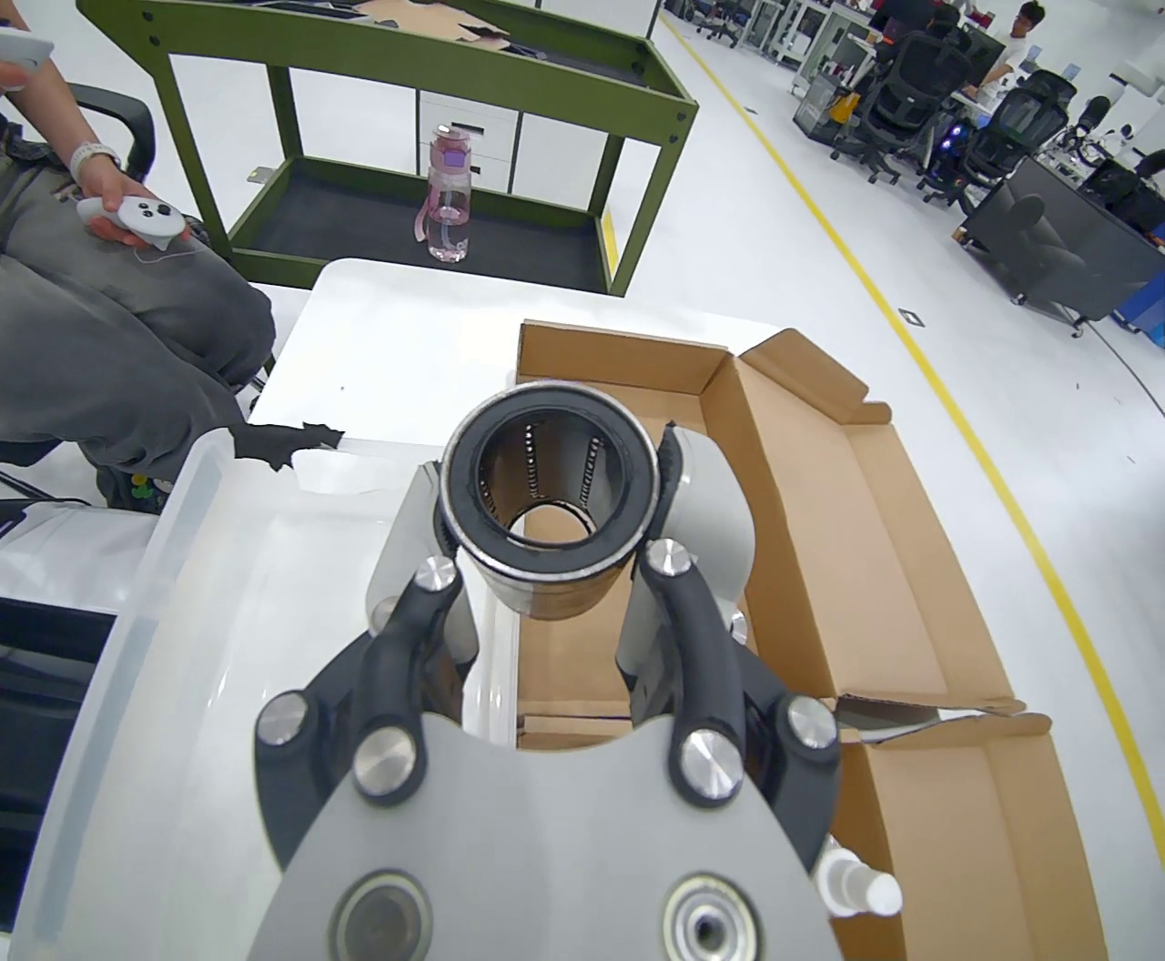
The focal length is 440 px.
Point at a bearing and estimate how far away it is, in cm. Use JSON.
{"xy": [552, 582], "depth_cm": 9.8}
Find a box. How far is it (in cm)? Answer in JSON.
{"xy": [819, 547], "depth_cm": 34.3}
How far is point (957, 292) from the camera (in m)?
2.34
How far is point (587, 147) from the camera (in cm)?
175.3
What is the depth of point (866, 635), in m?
0.32
